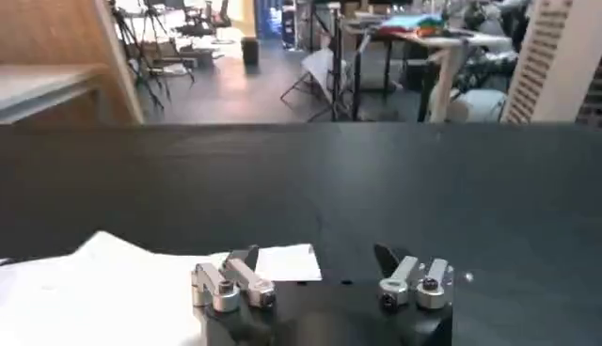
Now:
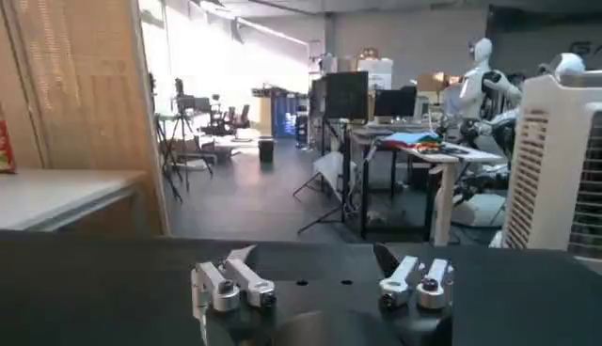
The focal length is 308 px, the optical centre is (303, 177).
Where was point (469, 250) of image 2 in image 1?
[475, 123]
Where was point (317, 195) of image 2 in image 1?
[306, 96]
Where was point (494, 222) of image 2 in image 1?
[489, 118]
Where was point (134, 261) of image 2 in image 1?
[83, 148]
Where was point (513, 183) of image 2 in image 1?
[520, 67]
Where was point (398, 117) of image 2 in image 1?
[395, 6]
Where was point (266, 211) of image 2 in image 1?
[253, 115]
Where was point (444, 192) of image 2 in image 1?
[442, 84]
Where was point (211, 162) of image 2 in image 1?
[190, 66]
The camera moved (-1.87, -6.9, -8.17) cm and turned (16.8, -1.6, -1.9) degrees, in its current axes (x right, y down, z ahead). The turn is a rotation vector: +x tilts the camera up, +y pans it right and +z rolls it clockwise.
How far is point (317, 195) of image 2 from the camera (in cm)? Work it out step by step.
Same point in image 1: (306, 96)
Lens distortion: small
Without the rotation = (306, 96) rotated by (-16.8, 1.6, 1.9) degrees = (316, 188)
Shift in y = 188 - 195 = -7 px, too small to triangulate
Depth ~ 350.0 cm
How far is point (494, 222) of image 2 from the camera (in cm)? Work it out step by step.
Same point in image 1: (489, 118)
Lens distortion: small
Without the rotation = (489, 118) rotated by (-16.8, 1.6, 1.9) degrees = (499, 215)
Shift in y = 215 - 222 = -7 px, too small to triangulate
Depth ~ 256.6 cm
